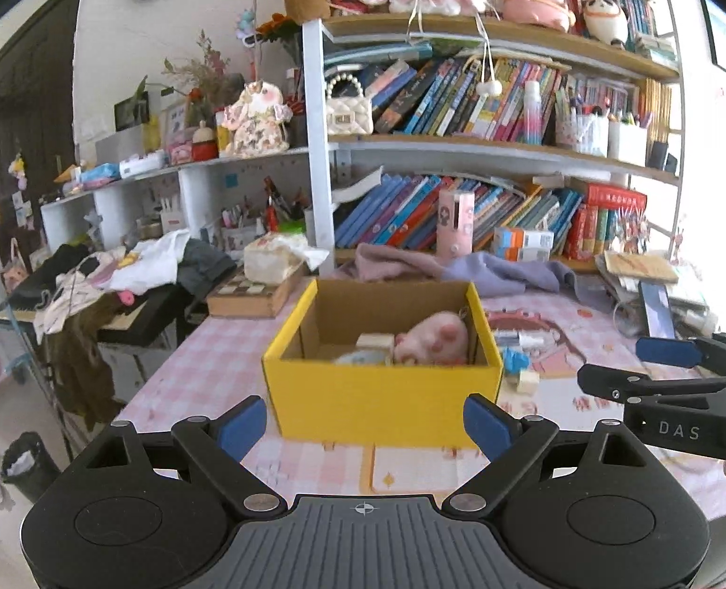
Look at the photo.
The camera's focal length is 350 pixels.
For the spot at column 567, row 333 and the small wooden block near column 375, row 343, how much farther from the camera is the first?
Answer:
approximately 3.2 inches
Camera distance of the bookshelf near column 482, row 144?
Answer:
approximately 27.1 inches
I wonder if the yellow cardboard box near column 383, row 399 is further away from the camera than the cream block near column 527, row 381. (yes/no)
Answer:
no
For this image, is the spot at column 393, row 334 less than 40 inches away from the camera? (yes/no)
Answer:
yes
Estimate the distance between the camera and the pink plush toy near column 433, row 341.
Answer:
approximately 17.7 inches
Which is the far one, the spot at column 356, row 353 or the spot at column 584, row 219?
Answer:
the spot at column 584, row 219
